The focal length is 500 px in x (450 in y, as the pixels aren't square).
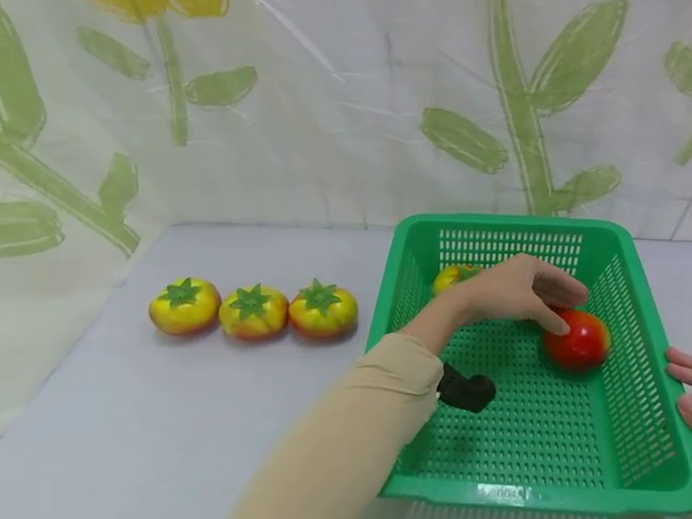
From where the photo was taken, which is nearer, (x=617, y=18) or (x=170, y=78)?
(x=617, y=18)

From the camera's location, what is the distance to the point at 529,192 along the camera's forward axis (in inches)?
24.48

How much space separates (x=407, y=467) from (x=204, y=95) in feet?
1.63

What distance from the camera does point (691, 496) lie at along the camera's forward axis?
1.002ft

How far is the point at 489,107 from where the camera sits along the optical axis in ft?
1.80

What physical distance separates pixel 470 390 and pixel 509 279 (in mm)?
115

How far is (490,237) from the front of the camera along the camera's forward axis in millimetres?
561

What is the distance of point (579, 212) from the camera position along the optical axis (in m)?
0.62

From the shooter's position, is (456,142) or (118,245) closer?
(456,142)

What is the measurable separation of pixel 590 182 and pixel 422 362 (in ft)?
1.27

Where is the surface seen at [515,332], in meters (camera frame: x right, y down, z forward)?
(0.193, 0.094, 0.545)

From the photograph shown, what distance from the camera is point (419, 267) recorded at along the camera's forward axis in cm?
57.8

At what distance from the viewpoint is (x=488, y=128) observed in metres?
0.57

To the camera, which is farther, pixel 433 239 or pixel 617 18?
pixel 433 239

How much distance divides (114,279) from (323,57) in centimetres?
39.9

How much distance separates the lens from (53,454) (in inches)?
22.67

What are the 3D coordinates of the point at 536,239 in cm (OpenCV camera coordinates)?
(21.9, -2.5, 54.8)

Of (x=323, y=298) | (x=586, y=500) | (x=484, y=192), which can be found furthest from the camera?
(x=484, y=192)

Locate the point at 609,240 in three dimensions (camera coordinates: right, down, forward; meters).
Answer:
(0.296, -0.024, 0.518)

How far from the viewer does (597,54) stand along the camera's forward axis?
0.47 metres

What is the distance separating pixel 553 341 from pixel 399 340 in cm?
20.5

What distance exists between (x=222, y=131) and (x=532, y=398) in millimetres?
500

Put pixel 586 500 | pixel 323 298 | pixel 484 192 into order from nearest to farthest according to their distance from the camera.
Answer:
pixel 586 500
pixel 323 298
pixel 484 192
